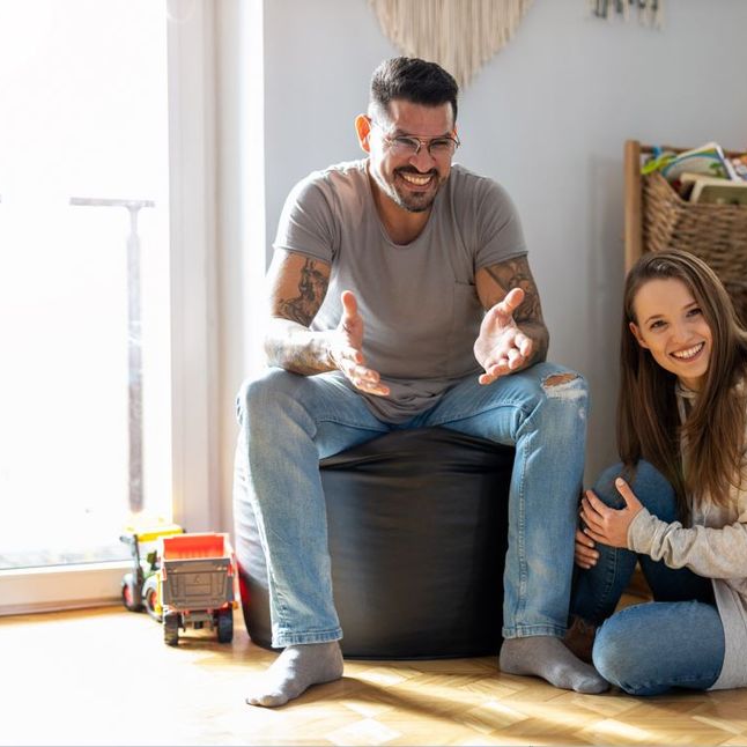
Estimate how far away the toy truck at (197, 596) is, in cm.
207.8
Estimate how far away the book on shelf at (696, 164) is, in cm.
249.6
